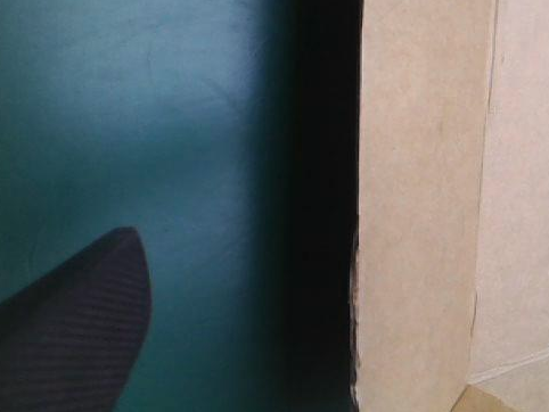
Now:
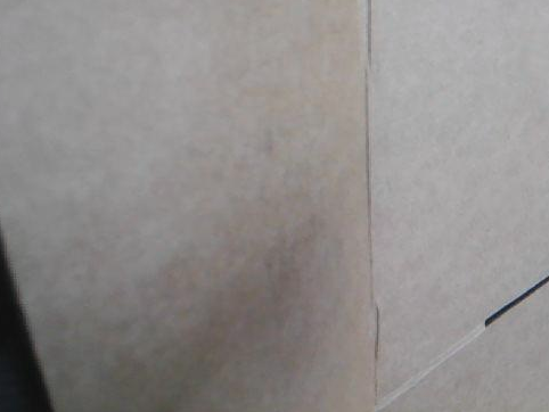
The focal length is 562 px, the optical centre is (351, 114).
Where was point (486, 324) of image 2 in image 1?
out of view
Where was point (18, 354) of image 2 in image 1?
on the gripper
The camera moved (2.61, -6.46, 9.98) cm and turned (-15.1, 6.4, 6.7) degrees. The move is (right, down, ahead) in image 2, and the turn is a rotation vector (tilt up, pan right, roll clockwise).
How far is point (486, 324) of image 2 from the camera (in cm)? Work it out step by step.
In image 1: out of view, so can't triangulate
Estimated depth ≈ 25.7 cm
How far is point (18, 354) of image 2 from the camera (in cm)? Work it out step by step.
In image 1: it moves with the camera, so can't triangulate
Estimated depth ≈ 7.7 cm
